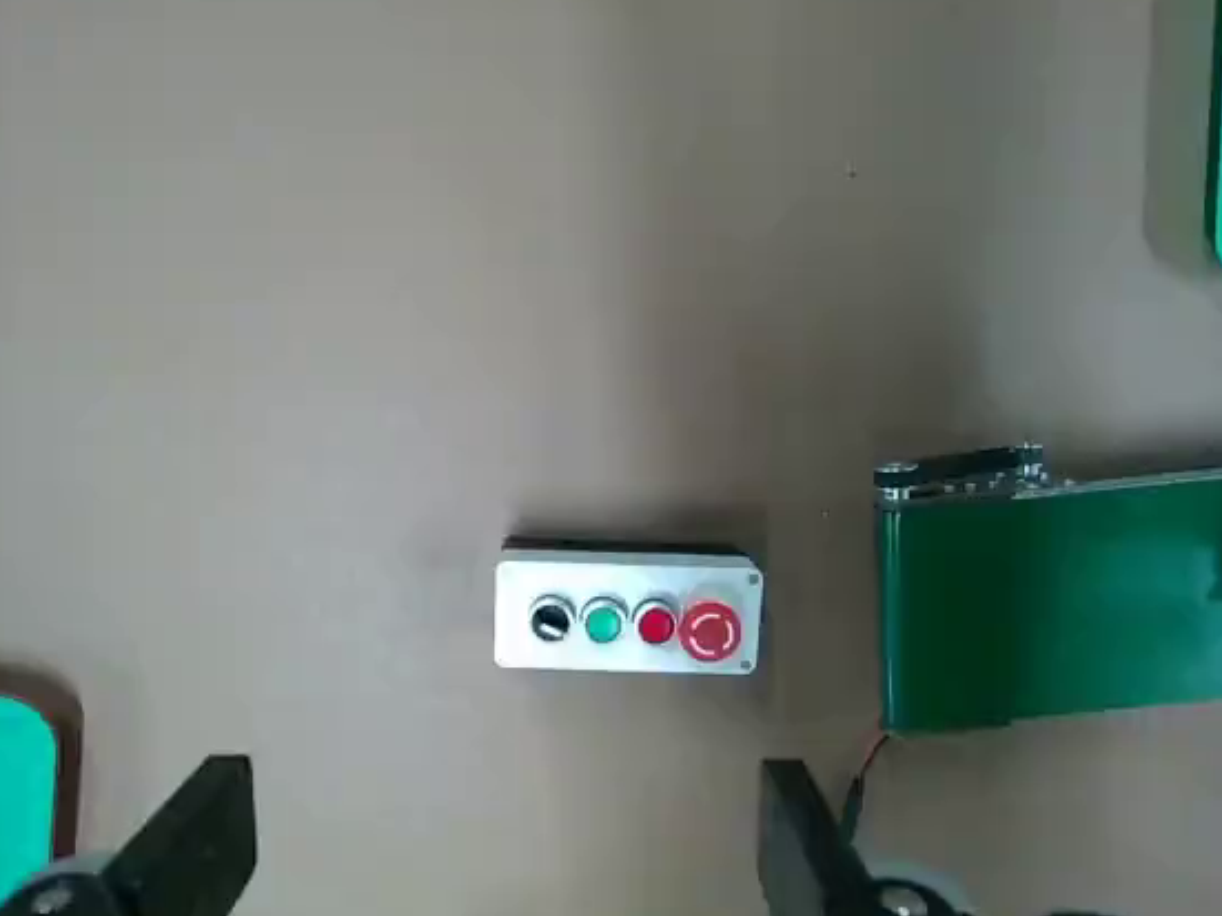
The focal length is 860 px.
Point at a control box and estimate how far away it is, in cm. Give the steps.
Location: (577, 608)
Edges: (494, 604), (760, 614)
Size in pixels = sqrt((760 - 494)^2 + (614 - 604)^2) = 266 px
Physical size ≈ 17.0 cm
Depth = focal length * physical size / size in pixels = 860 * 17.0 / 266 = 55.0 cm
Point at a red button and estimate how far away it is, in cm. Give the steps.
Location: (710, 630)
Edges: (679, 632), (739, 632)
Size in pixels = 739 - 679 = 60 px
Physical size ≈ 3.7 cm
Depth = focal length * physical size / size in pixels = 860 * 3.7 / 60 = 53.0 cm
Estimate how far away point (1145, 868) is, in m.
0.662
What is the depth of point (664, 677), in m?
0.629
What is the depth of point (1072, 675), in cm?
56.9
